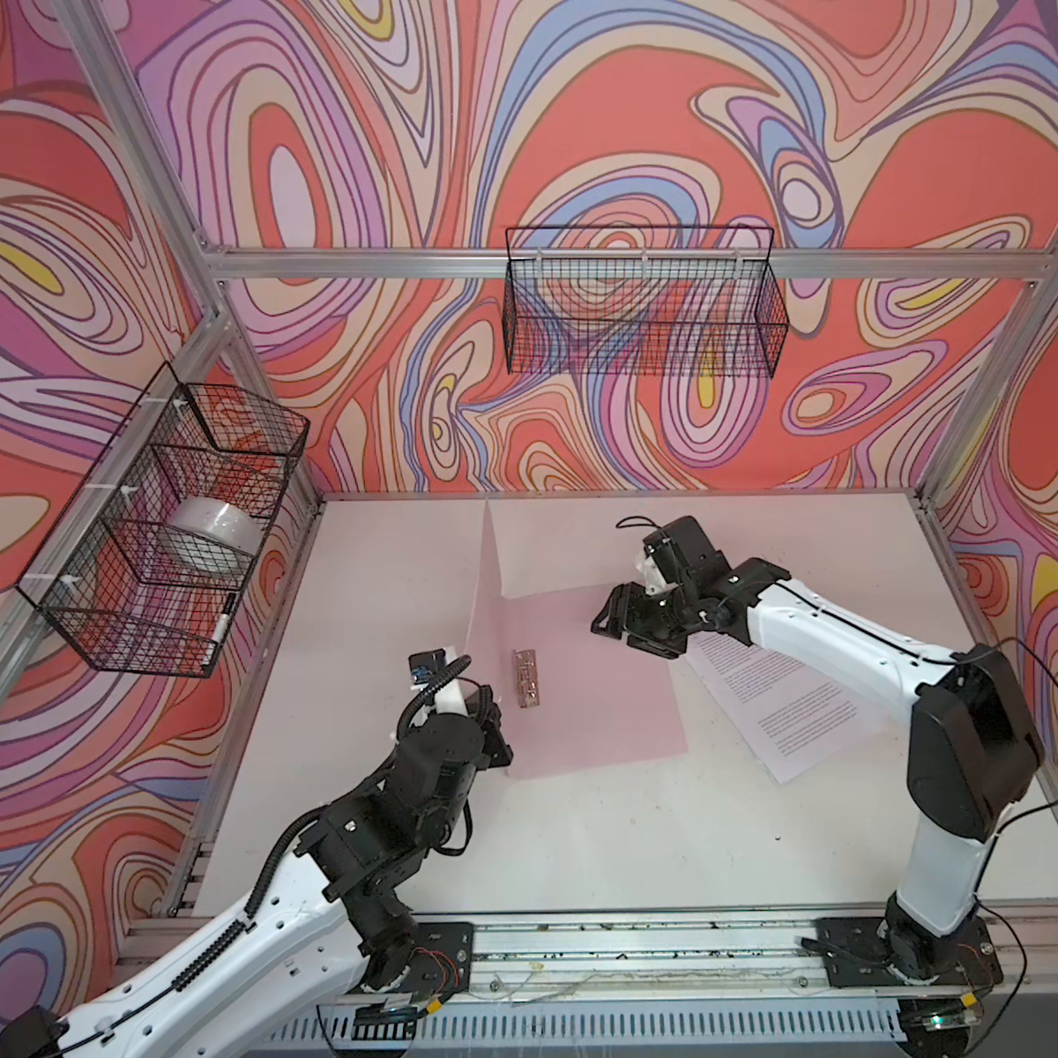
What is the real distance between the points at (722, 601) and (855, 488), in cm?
77.8
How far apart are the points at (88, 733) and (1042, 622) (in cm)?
126.4
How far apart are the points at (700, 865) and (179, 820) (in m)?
0.695
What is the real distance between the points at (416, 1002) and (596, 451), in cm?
87.7
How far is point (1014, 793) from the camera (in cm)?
49.4
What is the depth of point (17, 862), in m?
0.621
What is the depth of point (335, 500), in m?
1.258
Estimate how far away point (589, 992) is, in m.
0.727
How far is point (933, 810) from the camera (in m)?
0.522
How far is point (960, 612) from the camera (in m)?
1.081
